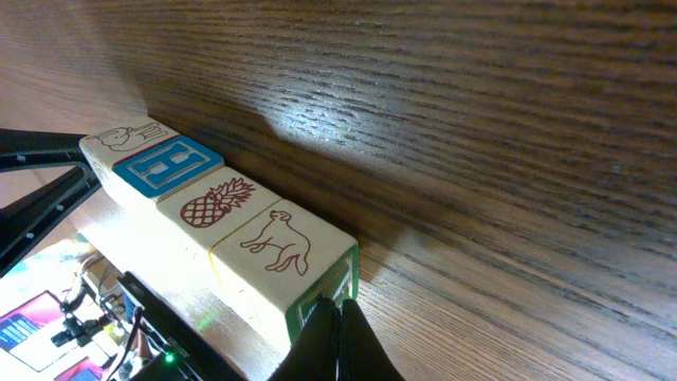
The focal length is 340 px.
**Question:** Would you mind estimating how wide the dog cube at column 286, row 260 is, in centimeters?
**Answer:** I'd put it at 4.0 cm.

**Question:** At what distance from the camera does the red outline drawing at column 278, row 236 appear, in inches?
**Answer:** About 3.8 in.

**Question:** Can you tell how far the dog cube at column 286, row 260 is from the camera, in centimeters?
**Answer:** Roughly 9.1 cm.

